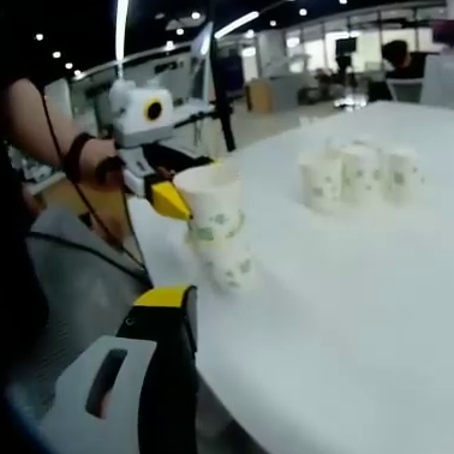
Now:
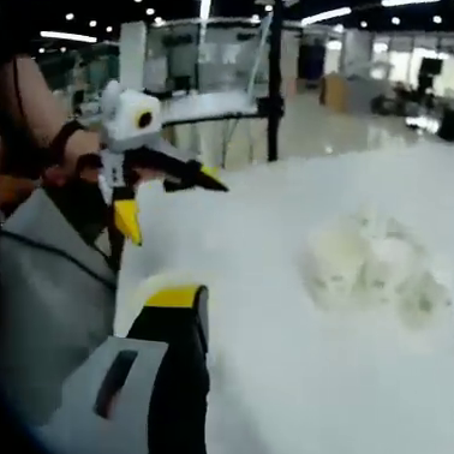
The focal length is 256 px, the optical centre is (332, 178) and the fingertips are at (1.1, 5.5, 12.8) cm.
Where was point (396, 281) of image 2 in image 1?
[373, 169]
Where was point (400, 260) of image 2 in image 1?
[370, 154]
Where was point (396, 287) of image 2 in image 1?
[374, 175]
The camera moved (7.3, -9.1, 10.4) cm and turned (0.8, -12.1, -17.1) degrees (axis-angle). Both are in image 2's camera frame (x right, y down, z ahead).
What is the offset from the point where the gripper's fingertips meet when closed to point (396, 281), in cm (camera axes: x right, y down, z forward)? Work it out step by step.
Match in image 1: (373, 169)
Lens distortion: too large to triangulate
Estimated depth ≈ 26.2 cm
Right of the camera ≈ 7.2 cm
Down from the camera ≈ 11.5 cm
From the fingertips = (right, down, depth) − fingertips = (7.2, 11.5, 26.2) − (1.1, 5.5, 12.8) = (6.1, 6.0, 13.4) cm
If I closed now, would that point be between the fingertips? no
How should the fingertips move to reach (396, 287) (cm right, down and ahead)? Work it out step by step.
Match in image 1: (374, 175)
Lens distortion: too large to triangulate
Estimated depth ≈ 26.5 cm
Right of the camera ≈ 7.3 cm
Down from the camera ≈ 12.4 cm
From the fingertips = (right, down, depth) − fingertips = (7.3, 12.4, 26.5) − (1.1, 5.5, 12.8) = (6.2, 6.9, 13.7) cm
If I closed now, would that point be between the fingertips? no
